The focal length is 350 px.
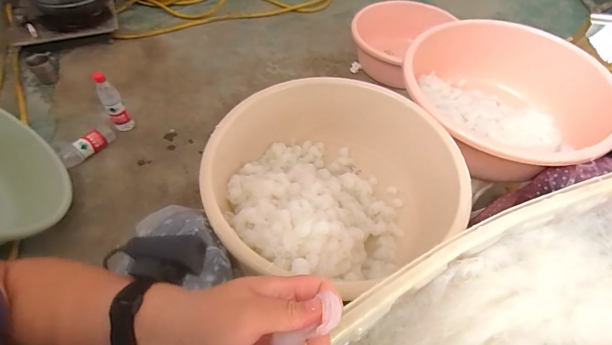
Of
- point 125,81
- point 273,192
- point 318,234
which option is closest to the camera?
point 318,234

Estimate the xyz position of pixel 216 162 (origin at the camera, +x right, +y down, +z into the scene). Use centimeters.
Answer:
(-16.2, -1.8, 63.1)

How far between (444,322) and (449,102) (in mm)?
569

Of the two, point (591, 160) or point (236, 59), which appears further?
point (236, 59)

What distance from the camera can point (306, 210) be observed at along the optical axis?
0.564 meters

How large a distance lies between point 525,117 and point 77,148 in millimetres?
1248

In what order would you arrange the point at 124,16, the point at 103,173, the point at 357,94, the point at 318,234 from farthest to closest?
the point at 124,16, the point at 103,173, the point at 357,94, the point at 318,234

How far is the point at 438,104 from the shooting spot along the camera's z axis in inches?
33.93

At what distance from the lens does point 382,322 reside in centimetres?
51.2

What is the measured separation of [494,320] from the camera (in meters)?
0.495

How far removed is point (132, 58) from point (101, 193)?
0.706m

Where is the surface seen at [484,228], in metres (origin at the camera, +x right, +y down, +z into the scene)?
(0.273, 0.085, 0.534)

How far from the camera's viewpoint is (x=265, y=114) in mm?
748

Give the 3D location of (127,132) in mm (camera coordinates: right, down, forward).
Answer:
(-626, -142, 1225)

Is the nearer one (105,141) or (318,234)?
(318,234)

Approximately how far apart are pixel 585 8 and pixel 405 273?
220.9 cm

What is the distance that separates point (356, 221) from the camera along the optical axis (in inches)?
26.37

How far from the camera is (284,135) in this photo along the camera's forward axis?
0.793 meters

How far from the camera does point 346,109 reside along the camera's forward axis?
79.4 cm

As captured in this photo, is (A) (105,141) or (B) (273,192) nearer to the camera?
(B) (273,192)

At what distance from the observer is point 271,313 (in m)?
0.250

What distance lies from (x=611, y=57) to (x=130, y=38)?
1.975 m

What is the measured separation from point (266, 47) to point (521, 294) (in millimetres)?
1452
